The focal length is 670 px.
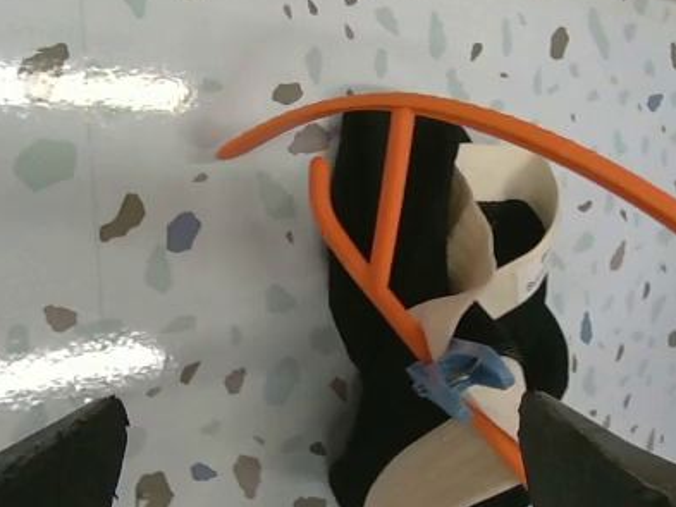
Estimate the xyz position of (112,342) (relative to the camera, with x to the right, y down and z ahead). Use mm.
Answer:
(-78, 31, 234)

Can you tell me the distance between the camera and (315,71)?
27.3 centimetres

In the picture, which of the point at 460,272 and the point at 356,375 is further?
the point at 356,375

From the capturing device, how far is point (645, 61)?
42.1 cm

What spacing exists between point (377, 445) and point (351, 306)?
59mm

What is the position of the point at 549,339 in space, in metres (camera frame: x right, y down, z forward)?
(0.112, 0.046, 0.349)

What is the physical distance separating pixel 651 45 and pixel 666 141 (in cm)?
6.7

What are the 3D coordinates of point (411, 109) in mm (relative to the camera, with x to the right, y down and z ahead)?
(22, -42, 201)

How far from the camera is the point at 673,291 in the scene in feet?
1.58

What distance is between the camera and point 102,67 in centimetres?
22.3

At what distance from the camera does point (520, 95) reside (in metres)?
0.35

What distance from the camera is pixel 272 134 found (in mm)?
247

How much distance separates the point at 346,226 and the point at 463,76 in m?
0.11

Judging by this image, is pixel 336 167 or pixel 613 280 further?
pixel 613 280

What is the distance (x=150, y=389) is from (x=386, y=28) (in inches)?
6.98

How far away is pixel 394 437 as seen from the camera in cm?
26.7

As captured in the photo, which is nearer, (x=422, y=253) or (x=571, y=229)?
(x=422, y=253)

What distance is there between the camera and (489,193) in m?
0.32

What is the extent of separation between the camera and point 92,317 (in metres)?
0.23

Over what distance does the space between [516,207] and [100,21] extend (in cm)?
20.1

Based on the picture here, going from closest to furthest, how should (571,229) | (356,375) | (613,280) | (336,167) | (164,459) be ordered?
1. (164,459)
2. (336,167)
3. (356,375)
4. (571,229)
5. (613,280)

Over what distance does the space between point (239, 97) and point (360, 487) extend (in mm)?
168

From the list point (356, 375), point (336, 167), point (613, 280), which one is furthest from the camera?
point (613, 280)
